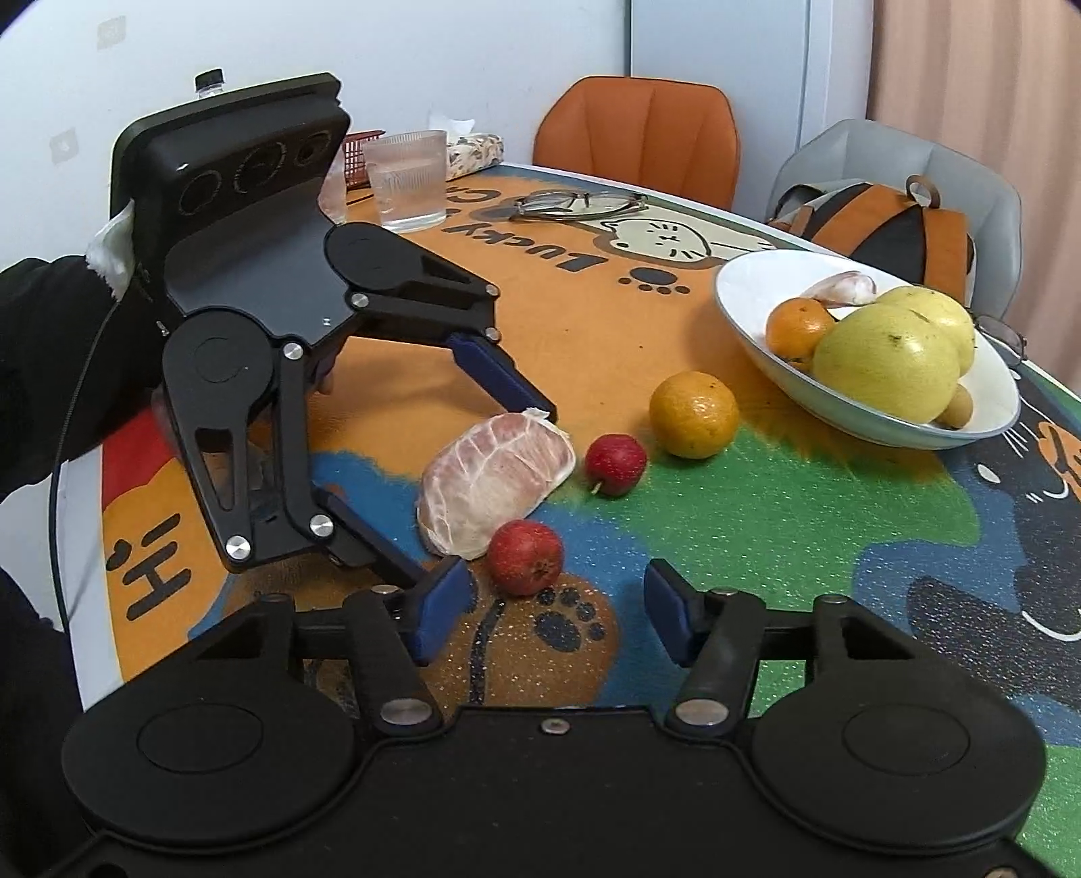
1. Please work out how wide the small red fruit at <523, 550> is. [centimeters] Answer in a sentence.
The small red fruit at <523, 550> is approximately 2.5 centimeters in width.
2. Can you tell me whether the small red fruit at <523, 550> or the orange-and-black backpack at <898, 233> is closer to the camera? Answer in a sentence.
Comparing the small red fruit at <523, 550> and the orange-and-black backpack at <898, 233>, the smaller distance from the camera belongs to the small red fruit.
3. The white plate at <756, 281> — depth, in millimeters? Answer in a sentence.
From the lens, the white plate at <756, 281> is about 299 millimeters away.
